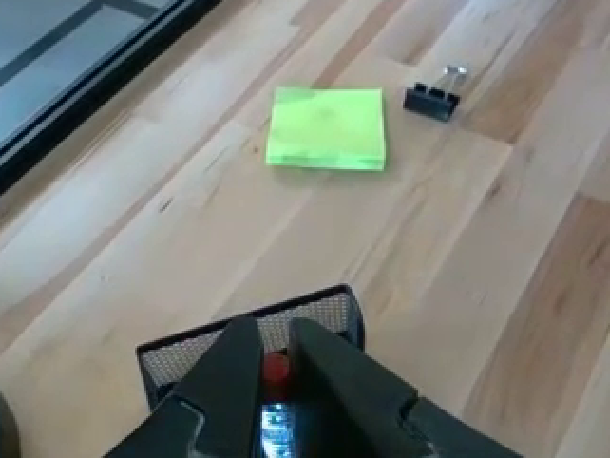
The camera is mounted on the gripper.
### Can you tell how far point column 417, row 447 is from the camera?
0.064 m.

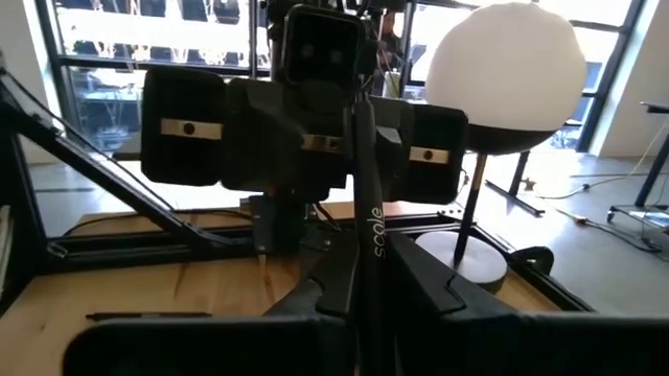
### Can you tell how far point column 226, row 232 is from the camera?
0.582 m.

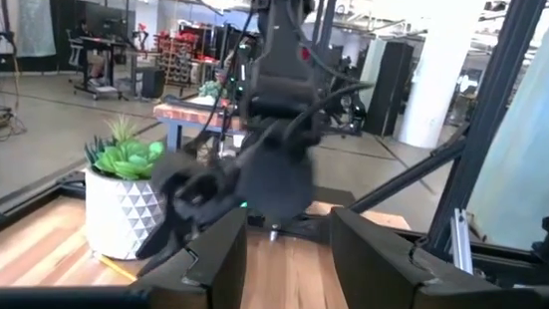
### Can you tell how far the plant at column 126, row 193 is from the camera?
0.431 m.

